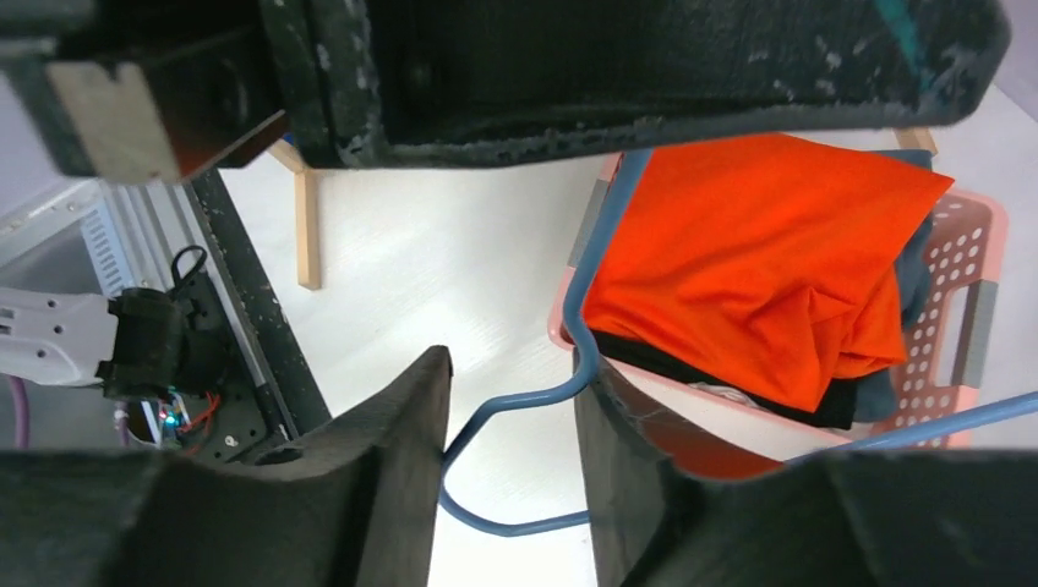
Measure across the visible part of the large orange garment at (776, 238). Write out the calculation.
Real size ≈ 18.5 cm
Endpoints: (728, 381), (809, 142)
Size in the image = √((809 - 728)² + (381 - 142)²) = 252 px
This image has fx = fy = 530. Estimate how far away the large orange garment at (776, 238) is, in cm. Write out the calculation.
Depth = focal length × real size / size in the image = 530 × 18.5 / 252 = 38.9 cm
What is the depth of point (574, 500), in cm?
45.6
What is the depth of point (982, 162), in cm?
47.6
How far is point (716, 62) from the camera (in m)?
0.066
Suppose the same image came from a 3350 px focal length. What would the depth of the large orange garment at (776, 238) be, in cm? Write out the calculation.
Depth = focal length × real size / size in the image = 3350 × 18.5 / 252 = 245.9 cm
